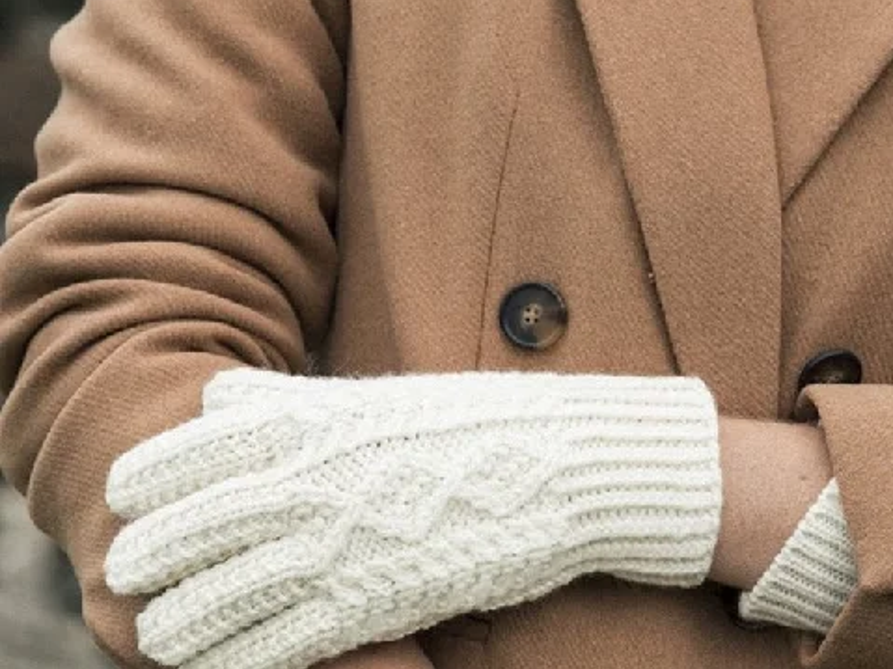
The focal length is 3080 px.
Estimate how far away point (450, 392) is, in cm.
122.0
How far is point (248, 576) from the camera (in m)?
1.19
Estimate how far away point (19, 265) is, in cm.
129.3
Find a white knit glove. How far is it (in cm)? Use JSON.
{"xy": [398, 507], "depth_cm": 119.8}
